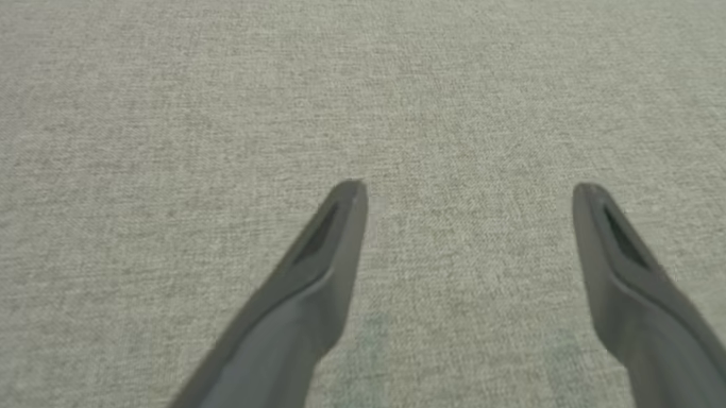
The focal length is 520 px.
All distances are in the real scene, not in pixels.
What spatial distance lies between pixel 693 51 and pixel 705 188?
102mm

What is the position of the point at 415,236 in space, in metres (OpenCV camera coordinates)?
(0.015, 0.009, 0.149)

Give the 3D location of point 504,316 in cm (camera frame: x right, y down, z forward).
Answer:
(3.7, 2.9, 13.2)

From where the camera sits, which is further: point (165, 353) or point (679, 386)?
point (165, 353)

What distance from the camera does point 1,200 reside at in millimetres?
160

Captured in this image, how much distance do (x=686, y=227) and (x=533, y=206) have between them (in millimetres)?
50

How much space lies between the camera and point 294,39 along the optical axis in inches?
8.61

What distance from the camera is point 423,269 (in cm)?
14.1

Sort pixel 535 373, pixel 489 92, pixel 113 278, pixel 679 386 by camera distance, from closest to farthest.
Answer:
pixel 679 386
pixel 535 373
pixel 113 278
pixel 489 92

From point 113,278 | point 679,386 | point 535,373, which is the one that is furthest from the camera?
point 113,278

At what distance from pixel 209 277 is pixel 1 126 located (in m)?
0.10

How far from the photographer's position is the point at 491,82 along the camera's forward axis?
0.656 ft

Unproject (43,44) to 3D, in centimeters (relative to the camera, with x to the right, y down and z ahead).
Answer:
(-12.1, -6.2, 21.4)

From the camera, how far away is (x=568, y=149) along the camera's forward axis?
17.2cm

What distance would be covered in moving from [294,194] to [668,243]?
11.4cm

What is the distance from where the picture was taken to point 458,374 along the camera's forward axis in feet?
0.40

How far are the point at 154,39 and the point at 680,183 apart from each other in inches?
8.16

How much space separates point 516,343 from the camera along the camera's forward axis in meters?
0.13

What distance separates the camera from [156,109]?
0.610ft

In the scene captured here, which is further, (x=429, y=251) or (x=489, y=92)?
(x=489, y=92)

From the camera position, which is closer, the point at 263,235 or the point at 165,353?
the point at 165,353

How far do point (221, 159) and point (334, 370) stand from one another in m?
0.08

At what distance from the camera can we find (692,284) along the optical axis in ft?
0.45
